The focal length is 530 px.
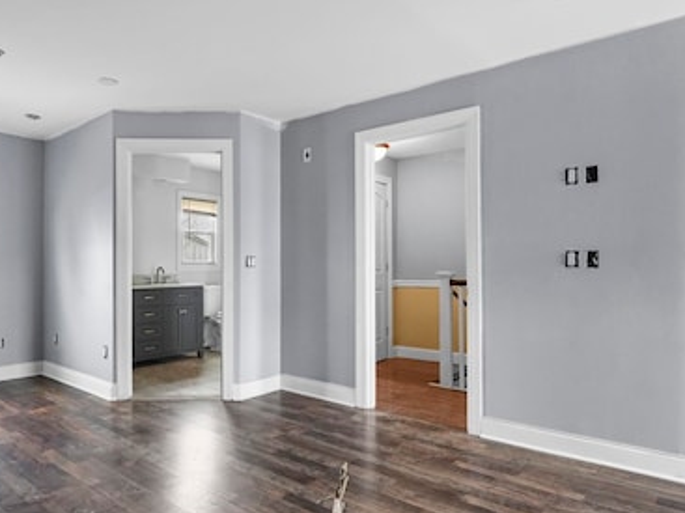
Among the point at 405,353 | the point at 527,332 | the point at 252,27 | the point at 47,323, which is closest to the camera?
the point at 252,27

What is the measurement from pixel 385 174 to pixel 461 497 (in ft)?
16.0

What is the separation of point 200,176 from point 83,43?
439 centimetres

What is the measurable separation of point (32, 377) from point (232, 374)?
2361 millimetres

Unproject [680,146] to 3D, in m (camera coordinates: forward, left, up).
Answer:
(3.17, -1.80, 0.59)

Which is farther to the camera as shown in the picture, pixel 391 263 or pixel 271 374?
pixel 391 263

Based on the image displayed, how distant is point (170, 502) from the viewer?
2509mm

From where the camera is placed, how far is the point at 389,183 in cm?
704

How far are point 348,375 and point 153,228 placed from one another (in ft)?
12.2

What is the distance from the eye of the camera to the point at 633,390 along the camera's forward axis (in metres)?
3.27

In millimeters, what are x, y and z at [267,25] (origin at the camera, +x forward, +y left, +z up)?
(2969, 436, 1302)

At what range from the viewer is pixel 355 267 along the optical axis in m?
4.45

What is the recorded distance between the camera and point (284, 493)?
2685 mm

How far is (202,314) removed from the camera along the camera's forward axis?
6.61 meters

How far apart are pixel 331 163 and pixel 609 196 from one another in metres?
2.14

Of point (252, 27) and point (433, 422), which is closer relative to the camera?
point (252, 27)

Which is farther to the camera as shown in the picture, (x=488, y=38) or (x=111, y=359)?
(x=111, y=359)

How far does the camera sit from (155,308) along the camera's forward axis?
19.6ft

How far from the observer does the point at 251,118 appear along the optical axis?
15.4 feet

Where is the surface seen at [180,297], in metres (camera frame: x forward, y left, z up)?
(6.28, 2.01, -0.51)

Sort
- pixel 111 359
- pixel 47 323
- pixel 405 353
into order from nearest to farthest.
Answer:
pixel 111 359 < pixel 47 323 < pixel 405 353

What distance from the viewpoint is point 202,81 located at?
3.80m

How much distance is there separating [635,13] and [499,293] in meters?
1.74
